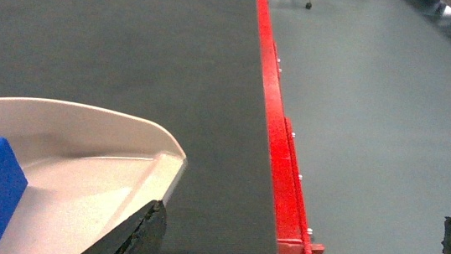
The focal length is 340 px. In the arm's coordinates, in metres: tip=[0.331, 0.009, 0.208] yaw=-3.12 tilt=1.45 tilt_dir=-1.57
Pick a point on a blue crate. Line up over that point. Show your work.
Blue crate: at (11, 178)
Going straight down, the gripper lands: below the picture
Offset right in the picture ≈ -0.177 m
Offset up in the picture ≈ 0.097 m
Picture right, in the arm's axes = (cos(yaw), sin(yaw)) = (cos(-3.12), sin(-3.12)) = (-1.000, -0.022)
Picture up, in the arm's axes = (-sin(yaw), cos(yaw)) = (0.022, -1.000)
Move = offset right · picture right + offset up · picture up = -0.177 · (-1.000, -0.022) + 0.097 · (0.022, -1.000) = (0.179, -0.093) m
Target = tip + move = (0.331, 0.009) + (0.179, -0.093) = (0.510, -0.084) m
Length of the move = √(0.179² + (-0.093)²) = 0.202 m
Lined up already (within 0.02 m)? 0.202 ≥ 0.02, so no
